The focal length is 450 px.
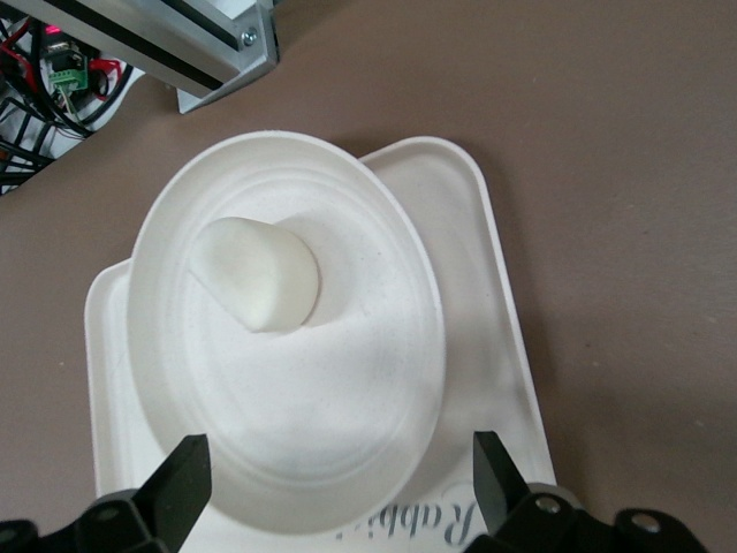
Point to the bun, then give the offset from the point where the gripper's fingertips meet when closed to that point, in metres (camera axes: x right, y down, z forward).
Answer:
(256, 274), offset (-0.039, -0.061, 0.030)

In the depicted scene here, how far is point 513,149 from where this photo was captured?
19.7 centimetres

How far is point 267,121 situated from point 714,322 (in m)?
0.241

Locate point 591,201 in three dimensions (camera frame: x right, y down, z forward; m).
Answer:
(0.089, -0.031, 0.180)

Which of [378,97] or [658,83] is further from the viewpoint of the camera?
[378,97]

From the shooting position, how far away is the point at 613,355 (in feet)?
0.569

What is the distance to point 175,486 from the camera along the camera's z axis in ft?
0.405

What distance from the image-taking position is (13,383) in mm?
396

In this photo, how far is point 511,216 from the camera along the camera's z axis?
0.640ft

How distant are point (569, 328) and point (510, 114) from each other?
97mm

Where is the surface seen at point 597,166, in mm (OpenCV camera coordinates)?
(92, -45, 180)

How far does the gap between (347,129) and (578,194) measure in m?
0.122

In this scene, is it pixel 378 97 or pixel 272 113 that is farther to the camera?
pixel 272 113

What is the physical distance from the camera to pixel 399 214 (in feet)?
0.669

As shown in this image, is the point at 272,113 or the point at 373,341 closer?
the point at 373,341

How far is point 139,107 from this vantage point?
327 mm

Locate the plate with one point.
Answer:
[346, 386]

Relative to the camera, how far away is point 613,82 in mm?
178

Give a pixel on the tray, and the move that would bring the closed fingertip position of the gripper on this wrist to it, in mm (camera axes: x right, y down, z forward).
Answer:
(492,305), offset (64, -48, 31)

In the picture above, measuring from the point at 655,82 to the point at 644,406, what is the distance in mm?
125
